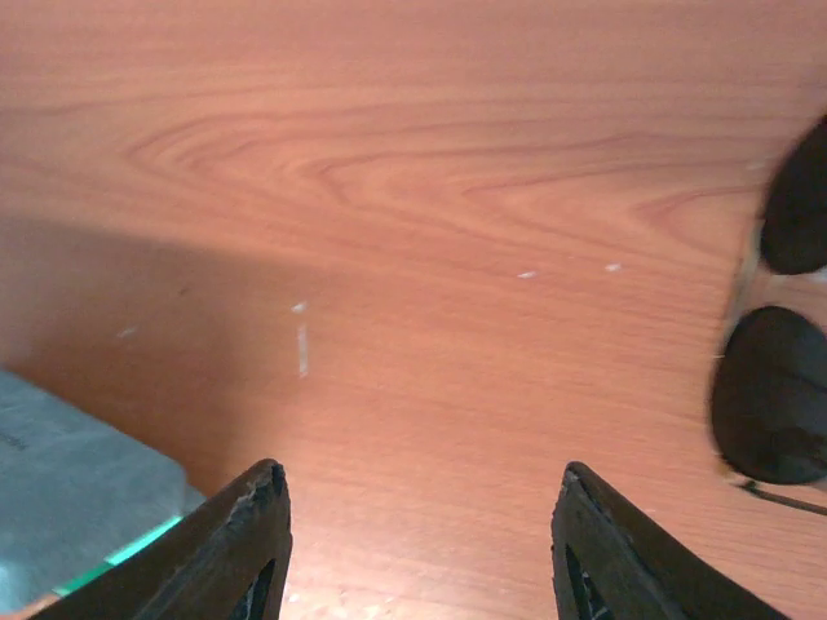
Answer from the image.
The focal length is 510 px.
The in-plane displacement between the gripper axis and the case at (71, 510) amounts to 10.9 cm left and 5.5 cm down.
The sunglasses at (773, 388) is located 15.6 cm from the end effector's fingertips.
Along the tool axis, the case at (71, 510) sits beyond the tool tip by 3.8 cm.
